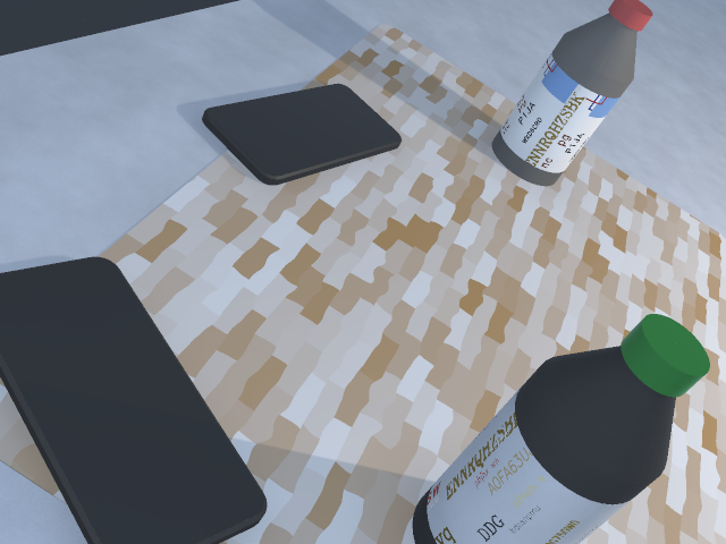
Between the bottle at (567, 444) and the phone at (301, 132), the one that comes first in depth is the bottle.
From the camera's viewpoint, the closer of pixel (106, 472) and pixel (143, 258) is pixel (106, 472).
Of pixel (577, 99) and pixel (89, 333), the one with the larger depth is pixel (577, 99).
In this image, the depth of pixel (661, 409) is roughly 326 millimeters.
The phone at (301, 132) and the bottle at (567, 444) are 335 millimeters apart.
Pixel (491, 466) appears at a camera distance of 359 millimeters.
